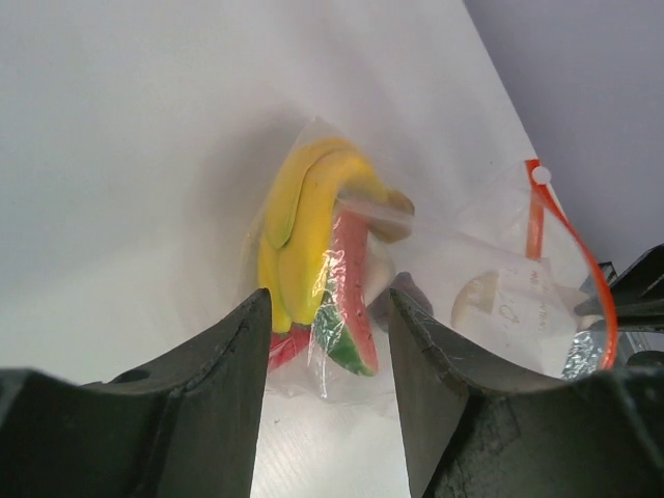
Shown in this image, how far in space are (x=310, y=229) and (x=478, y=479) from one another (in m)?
0.213

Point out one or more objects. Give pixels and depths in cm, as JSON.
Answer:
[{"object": "banana", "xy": [306, 222], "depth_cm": 26.9}, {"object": "red-and-green slice", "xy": [348, 312], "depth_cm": 27.7}]

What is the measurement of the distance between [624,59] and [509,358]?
0.540 meters

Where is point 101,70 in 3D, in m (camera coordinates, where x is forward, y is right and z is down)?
(0.286, -0.167, -0.129)

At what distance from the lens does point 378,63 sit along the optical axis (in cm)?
46.3

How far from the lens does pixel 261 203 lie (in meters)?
0.333

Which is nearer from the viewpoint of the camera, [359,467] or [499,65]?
[359,467]

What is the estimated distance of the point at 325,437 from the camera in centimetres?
31.6

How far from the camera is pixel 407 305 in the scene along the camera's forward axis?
12.3 centimetres

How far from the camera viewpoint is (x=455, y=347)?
0.300 ft

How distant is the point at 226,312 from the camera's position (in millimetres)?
295

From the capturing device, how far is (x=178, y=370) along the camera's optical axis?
77 millimetres

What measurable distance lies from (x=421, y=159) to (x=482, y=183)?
112 mm

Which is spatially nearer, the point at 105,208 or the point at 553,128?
the point at 105,208

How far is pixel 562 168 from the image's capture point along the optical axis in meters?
0.666

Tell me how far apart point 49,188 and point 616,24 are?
69.3 centimetres

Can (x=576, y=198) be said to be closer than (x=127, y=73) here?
No

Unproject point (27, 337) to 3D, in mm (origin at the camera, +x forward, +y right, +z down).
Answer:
(227, -175, 50)
